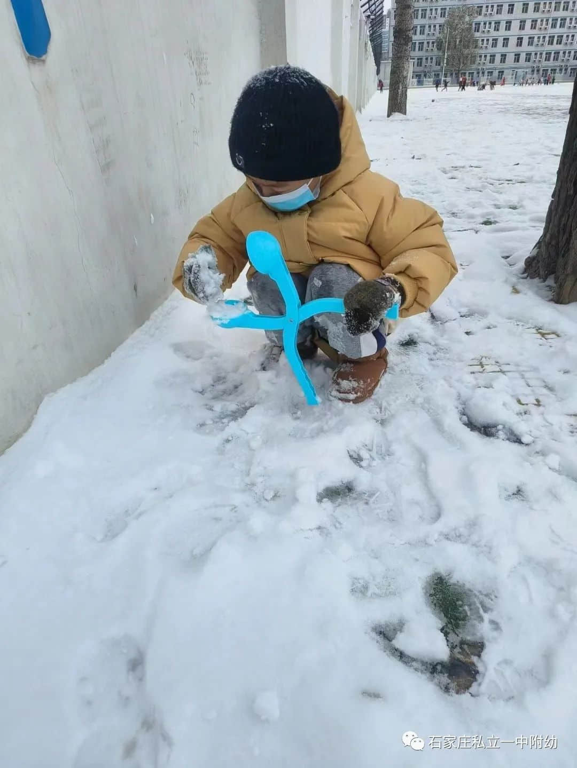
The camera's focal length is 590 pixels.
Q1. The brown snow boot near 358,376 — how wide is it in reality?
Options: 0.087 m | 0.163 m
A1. 0.087 m

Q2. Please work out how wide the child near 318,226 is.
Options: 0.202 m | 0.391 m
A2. 0.391 m

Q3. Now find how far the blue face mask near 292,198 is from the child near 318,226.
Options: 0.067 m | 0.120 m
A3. 0.067 m

